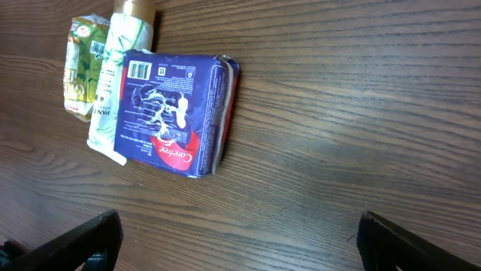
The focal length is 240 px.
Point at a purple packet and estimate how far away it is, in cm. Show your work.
Position in the image: (177, 86)
Opposite edges: (169, 170), (182, 55)
Size in the image = √((182 − 169)² + (170 − 55)²) = 116 px
Physical size ≈ 11.7 cm
Distance from the camera = focal length × physical size / size in the image = 240 × 11.7 / 116 = 24.2 cm
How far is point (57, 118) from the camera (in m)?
0.415
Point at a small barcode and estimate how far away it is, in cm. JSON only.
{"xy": [139, 68], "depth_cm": 25.9}
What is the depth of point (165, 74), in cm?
24.7
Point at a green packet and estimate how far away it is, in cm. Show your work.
Position in the image: (89, 29)
Opposite edges: (72, 113), (91, 14)
Size in the image = √((91 − 72)² + (113 − 14)²) = 101 px
Physical size ≈ 13.2 cm
Distance from the camera = focal length × physical size / size in the image = 240 × 13.2 / 101 = 31.4 cm
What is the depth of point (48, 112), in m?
0.424
